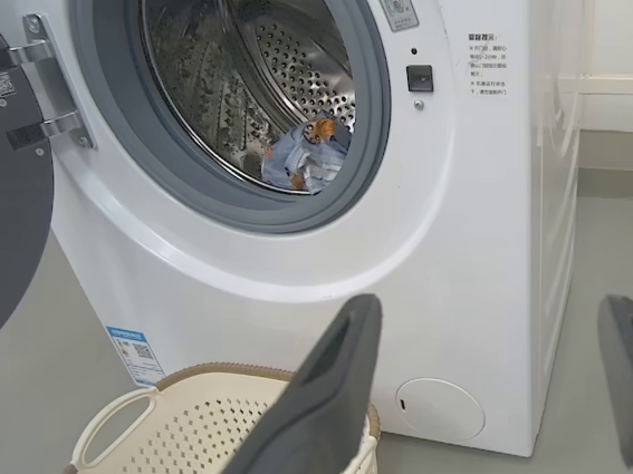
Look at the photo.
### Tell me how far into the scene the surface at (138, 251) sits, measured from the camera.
Estimated at 688 mm.

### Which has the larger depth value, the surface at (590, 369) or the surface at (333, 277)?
The surface at (590, 369) lies farther out.

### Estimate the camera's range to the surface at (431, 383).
The surface at (431, 383) sits about 584 mm away.

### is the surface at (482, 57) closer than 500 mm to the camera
yes

